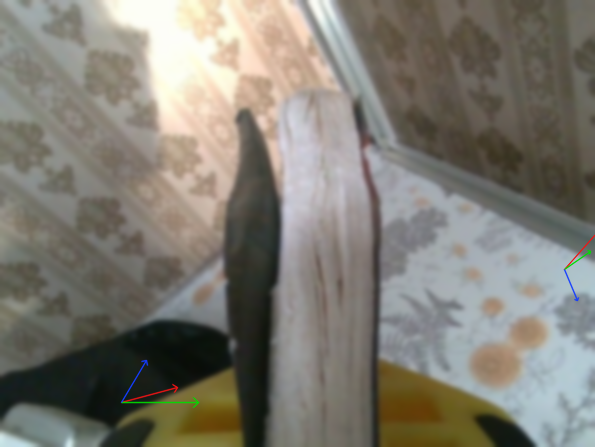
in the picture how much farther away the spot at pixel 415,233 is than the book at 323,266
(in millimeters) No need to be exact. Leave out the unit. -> 428
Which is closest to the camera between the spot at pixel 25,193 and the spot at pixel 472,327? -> spot at pixel 472,327
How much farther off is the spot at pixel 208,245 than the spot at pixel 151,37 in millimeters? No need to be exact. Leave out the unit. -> 161
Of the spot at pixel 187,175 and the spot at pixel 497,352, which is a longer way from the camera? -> spot at pixel 187,175
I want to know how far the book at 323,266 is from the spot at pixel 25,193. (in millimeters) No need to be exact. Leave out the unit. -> 595
